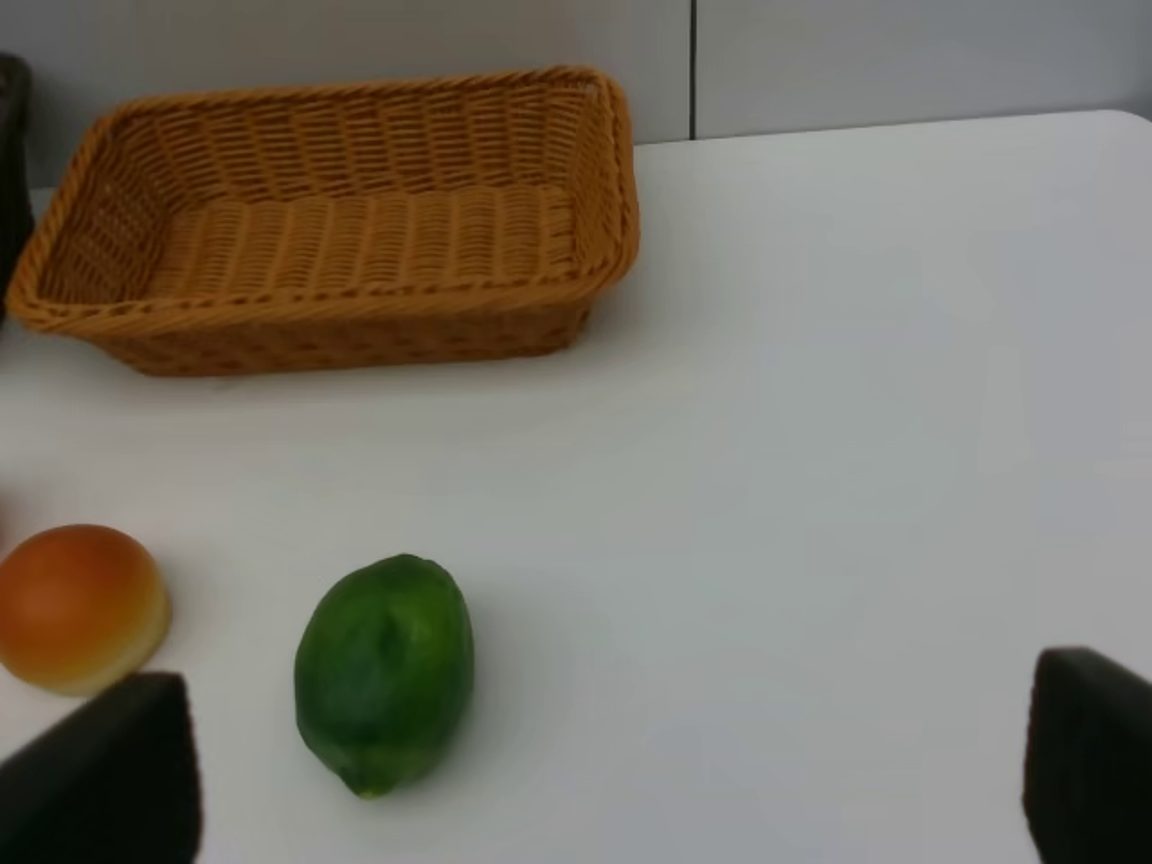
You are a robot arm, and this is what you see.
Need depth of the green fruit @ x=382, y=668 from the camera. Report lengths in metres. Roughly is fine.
Roughly 0.37 m.
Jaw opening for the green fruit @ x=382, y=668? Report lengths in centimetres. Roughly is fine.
Roughly 6 cm.
